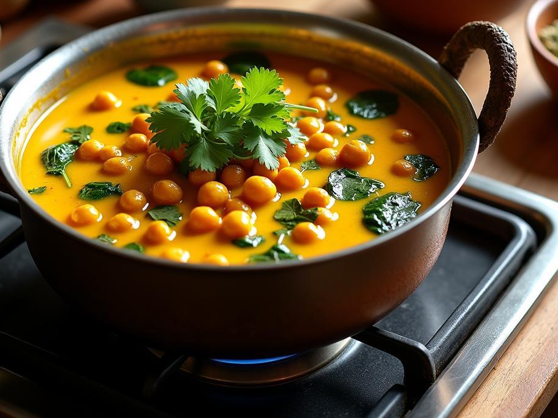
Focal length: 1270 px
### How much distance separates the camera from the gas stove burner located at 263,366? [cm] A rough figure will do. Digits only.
61

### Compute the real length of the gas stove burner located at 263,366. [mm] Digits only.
93

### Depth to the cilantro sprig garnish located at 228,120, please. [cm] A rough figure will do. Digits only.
62

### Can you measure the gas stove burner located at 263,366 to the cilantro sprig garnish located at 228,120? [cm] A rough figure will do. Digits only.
12

